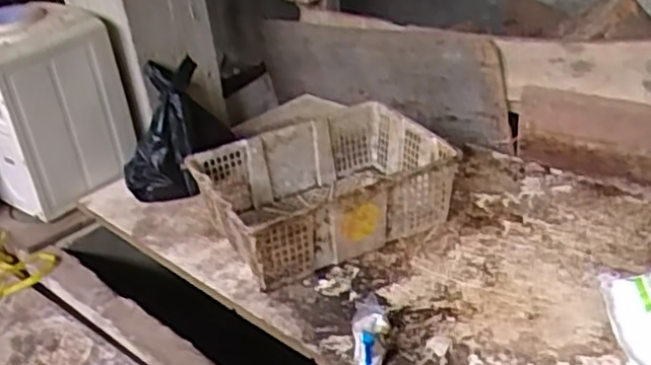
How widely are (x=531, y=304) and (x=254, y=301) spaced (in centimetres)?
47.5

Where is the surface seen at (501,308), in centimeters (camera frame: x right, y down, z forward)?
(29.3, 21.2, 123.3)

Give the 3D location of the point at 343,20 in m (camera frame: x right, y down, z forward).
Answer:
(0.043, -0.382, 1.769)

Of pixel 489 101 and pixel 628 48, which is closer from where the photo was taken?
pixel 628 48

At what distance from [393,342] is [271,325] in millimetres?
224

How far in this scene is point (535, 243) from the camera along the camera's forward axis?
1.383 m

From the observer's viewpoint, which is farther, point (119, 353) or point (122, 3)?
point (122, 3)

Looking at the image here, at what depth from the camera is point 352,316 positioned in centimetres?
121.7

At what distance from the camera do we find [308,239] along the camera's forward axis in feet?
4.269

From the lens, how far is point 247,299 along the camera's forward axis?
1311 millimetres

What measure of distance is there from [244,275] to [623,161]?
2.658ft

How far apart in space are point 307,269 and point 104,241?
51.6 centimetres

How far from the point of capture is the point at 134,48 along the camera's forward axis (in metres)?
1.603

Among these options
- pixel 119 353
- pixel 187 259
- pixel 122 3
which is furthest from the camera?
pixel 122 3

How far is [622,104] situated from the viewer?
1.511 m

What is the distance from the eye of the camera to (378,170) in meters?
1.607

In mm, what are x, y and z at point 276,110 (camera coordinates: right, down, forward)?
(-129, -191, 1962)

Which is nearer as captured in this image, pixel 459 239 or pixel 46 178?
pixel 459 239

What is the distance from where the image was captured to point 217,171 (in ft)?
5.005

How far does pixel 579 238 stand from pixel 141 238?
848 millimetres

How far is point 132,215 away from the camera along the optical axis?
1.540 m

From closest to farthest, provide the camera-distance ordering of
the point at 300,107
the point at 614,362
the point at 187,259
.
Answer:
1. the point at 614,362
2. the point at 187,259
3. the point at 300,107

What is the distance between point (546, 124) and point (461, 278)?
1.493 ft
